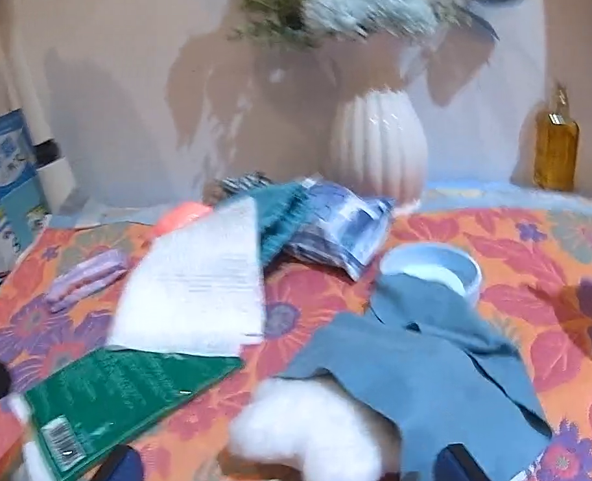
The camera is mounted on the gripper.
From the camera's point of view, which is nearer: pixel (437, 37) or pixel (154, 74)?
pixel (437, 37)
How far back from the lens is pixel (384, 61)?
31.3 cm
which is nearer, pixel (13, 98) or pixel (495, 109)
pixel (495, 109)
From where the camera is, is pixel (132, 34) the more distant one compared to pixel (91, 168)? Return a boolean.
false
